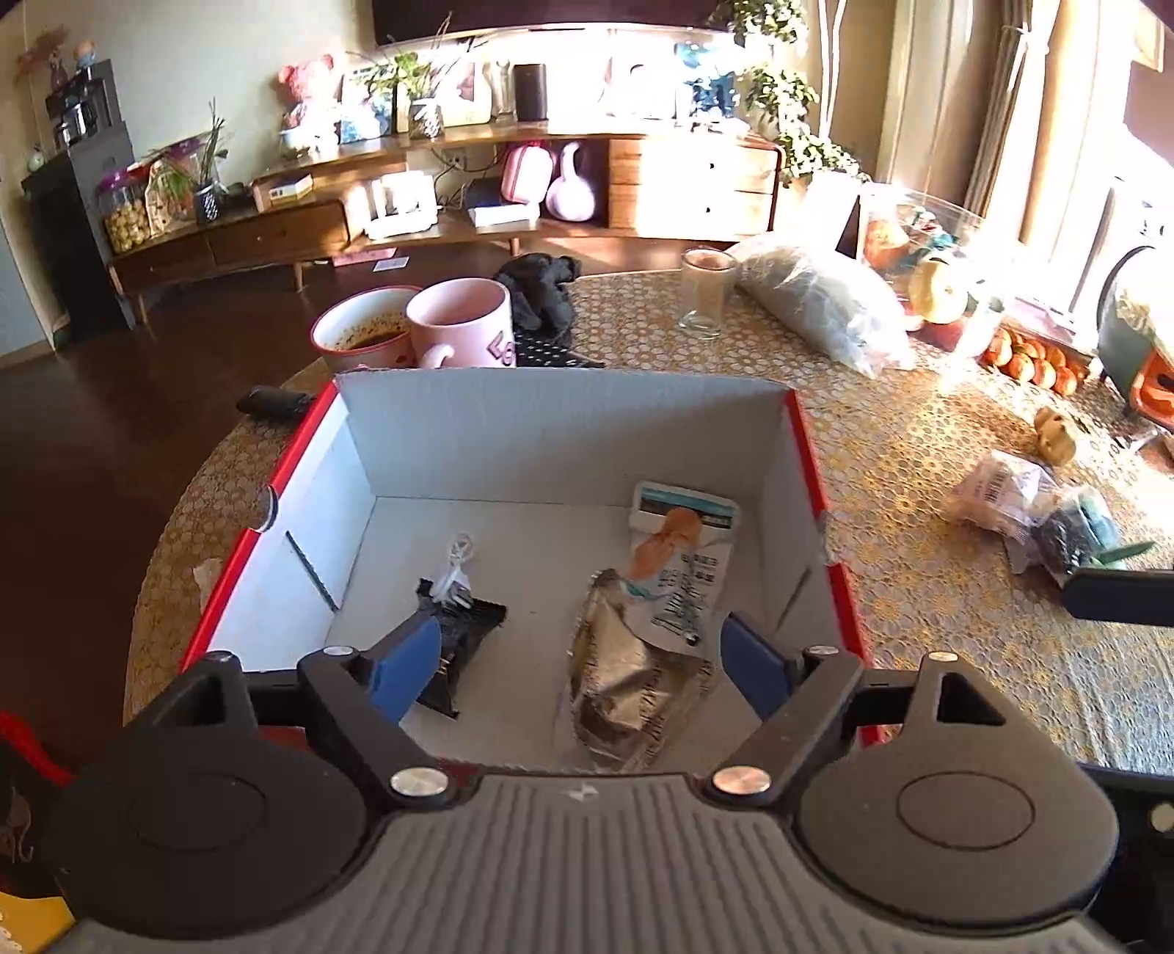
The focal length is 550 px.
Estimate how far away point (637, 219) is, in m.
1.543
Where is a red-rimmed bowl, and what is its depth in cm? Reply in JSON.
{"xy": [373, 312], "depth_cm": 50.2}
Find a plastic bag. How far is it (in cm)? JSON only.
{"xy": [821, 293], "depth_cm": 48.3}
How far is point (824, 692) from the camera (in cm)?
7.9
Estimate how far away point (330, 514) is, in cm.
31.6
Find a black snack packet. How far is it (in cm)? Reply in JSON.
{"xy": [462, 627], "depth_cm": 28.4}
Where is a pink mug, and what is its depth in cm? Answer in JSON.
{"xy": [462, 339], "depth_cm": 38.9}
